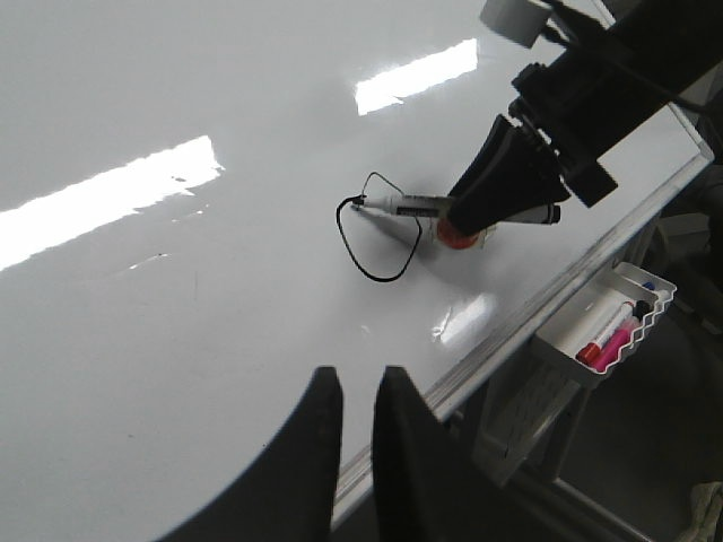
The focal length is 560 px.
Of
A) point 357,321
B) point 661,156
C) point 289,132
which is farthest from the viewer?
point 661,156

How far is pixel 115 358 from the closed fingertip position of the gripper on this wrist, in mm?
191

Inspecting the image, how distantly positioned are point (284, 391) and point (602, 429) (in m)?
1.394

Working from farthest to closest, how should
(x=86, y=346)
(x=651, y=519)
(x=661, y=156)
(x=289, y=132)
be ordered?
(x=651, y=519) > (x=661, y=156) > (x=289, y=132) > (x=86, y=346)

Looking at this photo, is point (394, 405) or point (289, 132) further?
point (289, 132)

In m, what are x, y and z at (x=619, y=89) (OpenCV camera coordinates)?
(0.137, -0.085, 0.300)

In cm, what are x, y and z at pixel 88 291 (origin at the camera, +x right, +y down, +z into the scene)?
(-13.3, 2.1, 27.3)

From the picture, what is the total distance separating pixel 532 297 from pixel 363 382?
18.0 centimetres

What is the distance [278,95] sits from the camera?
1.276 ft

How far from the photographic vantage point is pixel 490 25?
0.305 m

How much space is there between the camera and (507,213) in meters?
0.345

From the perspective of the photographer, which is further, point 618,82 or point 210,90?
point 210,90

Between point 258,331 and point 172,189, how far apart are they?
95 millimetres

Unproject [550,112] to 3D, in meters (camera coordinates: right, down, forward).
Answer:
(0.106, -0.076, 0.314)

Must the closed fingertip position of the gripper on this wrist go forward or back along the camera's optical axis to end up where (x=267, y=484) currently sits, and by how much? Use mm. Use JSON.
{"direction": "back", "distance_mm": 46}

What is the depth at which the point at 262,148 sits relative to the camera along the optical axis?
1.191 ft

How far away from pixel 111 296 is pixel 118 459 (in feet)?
0.251

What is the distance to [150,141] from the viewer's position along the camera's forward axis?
1.063 ft

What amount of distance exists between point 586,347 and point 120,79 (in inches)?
21.48

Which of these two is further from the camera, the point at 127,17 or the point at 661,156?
the point at 661,156

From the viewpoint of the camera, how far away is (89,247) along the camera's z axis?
11.09 inches

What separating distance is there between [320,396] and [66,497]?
19.7 centimetres

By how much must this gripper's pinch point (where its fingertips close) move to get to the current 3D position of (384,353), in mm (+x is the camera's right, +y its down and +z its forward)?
(14, 32, 228)

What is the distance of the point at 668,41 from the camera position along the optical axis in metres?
0.292

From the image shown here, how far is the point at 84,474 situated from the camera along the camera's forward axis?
0.789 ft

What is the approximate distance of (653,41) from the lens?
0.966 feet

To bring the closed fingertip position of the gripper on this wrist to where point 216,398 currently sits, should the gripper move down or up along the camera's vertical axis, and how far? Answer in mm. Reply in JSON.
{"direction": "down", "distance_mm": 42}
